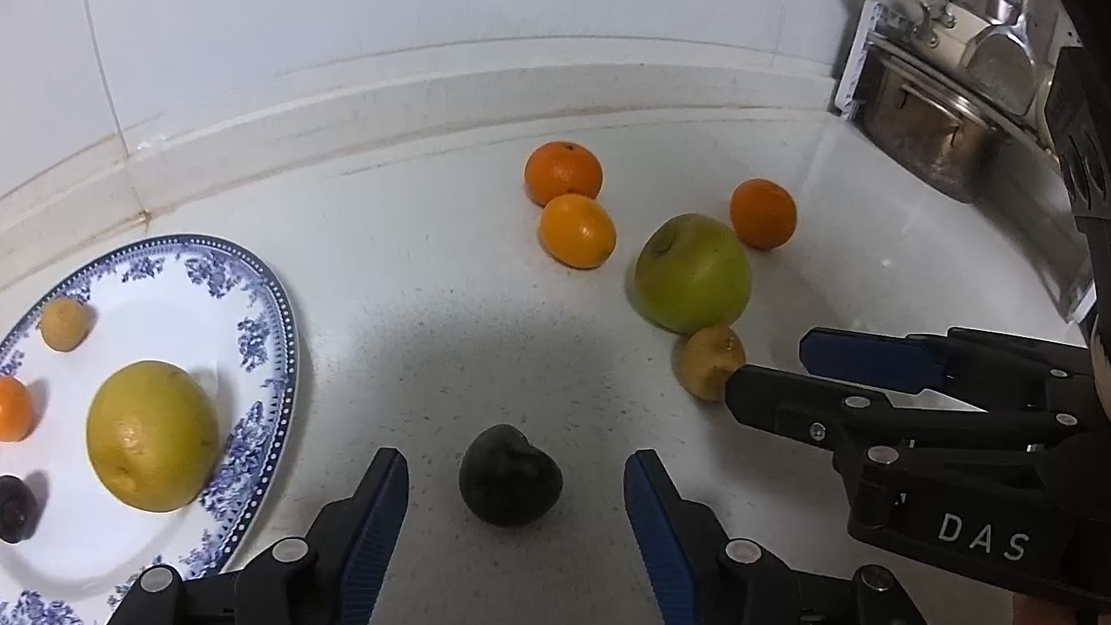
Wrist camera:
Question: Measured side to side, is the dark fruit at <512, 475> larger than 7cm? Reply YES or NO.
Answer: NO.

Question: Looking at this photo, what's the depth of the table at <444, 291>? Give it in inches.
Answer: Approximately 8.2in.

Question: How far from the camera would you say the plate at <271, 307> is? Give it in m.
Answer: Approximately 0.180m.

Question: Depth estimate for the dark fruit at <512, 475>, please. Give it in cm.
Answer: Approximately 12.9cm.

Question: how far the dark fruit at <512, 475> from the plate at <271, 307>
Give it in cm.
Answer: Approximately 12.3cm.

